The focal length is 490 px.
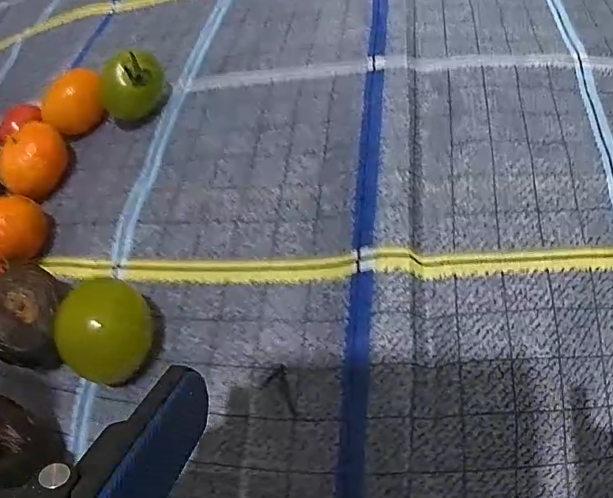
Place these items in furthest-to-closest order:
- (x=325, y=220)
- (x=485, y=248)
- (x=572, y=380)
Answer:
(x=325, y=220)
(x=485, y=248)
(x=572, y=380)

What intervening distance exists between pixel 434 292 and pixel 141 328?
0.099m

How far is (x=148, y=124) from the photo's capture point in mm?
236

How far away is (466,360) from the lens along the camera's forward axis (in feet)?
0.467

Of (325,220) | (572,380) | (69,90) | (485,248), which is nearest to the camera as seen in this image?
(572,380)

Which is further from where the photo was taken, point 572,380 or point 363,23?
point 363,23

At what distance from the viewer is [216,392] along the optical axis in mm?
157

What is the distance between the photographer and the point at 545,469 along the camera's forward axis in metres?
0.119

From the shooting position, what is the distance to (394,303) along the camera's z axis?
157 mm

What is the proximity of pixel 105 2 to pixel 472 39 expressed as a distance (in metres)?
0.294

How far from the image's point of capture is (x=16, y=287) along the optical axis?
0.544 ft

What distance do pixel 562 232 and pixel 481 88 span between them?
80 mm

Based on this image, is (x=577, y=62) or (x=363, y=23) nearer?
(x=577, y=62)

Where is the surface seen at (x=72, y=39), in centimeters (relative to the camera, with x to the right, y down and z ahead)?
(-18.6, -15.2, 31.5)

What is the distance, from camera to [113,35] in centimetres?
30.0

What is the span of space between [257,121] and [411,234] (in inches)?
3.70

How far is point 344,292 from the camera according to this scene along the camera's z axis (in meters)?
0.164

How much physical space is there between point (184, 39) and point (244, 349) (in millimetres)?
202

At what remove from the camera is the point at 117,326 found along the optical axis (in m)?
0.147

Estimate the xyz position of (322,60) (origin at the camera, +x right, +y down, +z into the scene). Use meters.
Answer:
(0.006, -0.094, 0.231)

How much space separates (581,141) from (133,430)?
18.9cm

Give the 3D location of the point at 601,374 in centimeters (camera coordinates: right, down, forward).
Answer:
(9.1, 4.1, 12.9)
